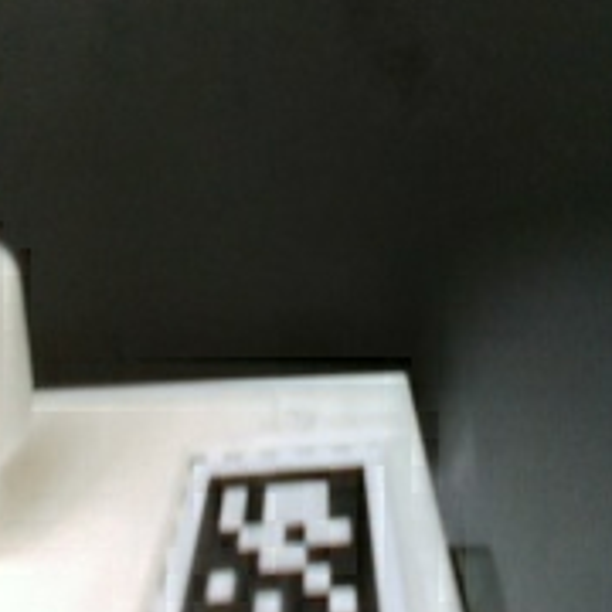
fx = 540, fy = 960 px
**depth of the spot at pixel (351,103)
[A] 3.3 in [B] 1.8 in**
[A]

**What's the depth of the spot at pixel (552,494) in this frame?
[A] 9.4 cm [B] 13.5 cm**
[A]

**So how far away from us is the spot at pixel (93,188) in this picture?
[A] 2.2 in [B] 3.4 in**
[B]

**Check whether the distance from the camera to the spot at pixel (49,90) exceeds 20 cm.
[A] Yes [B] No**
[B]

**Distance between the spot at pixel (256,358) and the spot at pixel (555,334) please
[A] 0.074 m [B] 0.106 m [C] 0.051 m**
[C]

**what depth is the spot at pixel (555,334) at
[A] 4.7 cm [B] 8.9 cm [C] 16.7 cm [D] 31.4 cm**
[B]

